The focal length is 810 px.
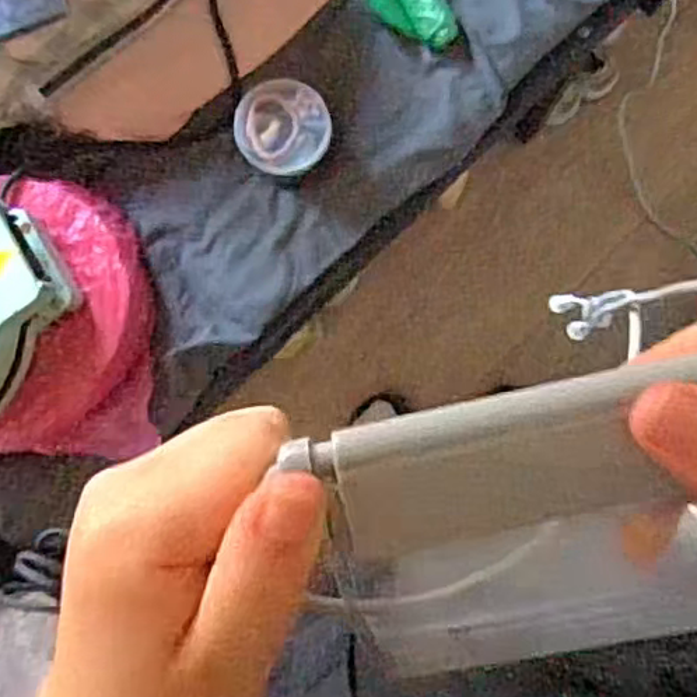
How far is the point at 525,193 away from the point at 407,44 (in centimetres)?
46.2

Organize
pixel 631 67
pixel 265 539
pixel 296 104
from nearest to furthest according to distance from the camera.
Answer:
1. pixel 265 539
2. pixel 296 104
3. pixel 631 67

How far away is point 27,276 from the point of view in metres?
0.63

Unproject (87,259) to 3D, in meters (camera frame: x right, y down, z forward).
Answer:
(-0.222, -0.079, 0.710)

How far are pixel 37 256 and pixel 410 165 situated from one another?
12.98 inches

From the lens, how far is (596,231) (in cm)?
115.4

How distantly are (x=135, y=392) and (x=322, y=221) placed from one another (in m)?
0.23

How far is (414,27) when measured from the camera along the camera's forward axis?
72.8 centimetres

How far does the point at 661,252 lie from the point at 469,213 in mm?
282

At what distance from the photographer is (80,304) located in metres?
0.71

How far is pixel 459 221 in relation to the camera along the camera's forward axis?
1.17 m

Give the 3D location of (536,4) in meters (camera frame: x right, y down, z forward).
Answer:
(0.178, -0.326, 0.729)

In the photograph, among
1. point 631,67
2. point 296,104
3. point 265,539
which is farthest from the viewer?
point 631,67

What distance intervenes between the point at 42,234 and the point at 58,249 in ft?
0.07

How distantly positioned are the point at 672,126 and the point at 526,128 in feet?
0.85

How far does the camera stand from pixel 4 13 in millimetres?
655

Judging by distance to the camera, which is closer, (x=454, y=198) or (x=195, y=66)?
(x=195, y=66)

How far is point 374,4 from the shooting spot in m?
0.74

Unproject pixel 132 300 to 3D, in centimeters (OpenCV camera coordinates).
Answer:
(-18.6, -4.5, 72.2)

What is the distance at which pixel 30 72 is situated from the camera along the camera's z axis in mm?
697

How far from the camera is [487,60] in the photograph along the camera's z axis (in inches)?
28.77

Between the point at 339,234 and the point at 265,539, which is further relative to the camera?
the point at 339,234

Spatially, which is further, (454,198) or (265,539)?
(454,198)
